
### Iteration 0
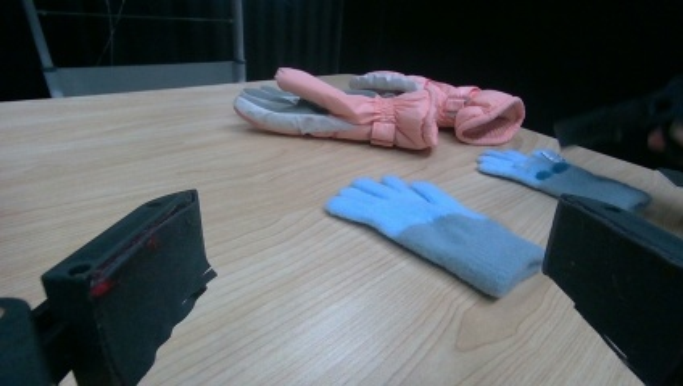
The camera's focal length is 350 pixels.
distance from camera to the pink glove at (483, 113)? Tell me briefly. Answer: The z-distance from the camera to the pink glove at (483, 113) is 367 millimetres.

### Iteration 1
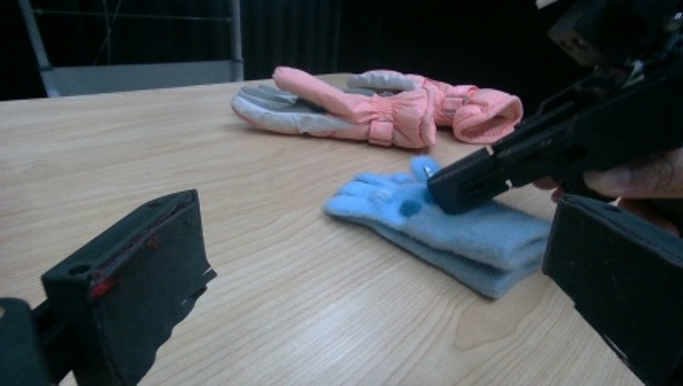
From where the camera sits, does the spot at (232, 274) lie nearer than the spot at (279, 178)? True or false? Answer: true
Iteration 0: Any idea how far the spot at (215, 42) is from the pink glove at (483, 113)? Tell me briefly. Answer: From the spot at (215, 42) to the pink glove at (483, 113) it is 1557 millimetres.
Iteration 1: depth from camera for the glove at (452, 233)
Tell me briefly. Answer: The glove at (452, 233) is at a depth of 196 millimetres.
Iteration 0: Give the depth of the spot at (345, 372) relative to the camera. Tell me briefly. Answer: The distance from the camera to the spot at (345, 372) is 141 millimetres.
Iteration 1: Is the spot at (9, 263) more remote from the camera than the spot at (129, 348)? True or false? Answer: true
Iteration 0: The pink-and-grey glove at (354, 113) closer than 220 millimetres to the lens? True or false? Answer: false
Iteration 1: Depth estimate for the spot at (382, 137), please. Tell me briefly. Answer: The spot at (382, 137) appears at a camera distance of 337 millimetres.
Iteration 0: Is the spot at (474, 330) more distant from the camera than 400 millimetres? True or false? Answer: false
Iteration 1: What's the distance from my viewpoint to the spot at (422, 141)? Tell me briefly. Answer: Looking through the camera, the spot at (422, 141) is about 333 millimetres away.
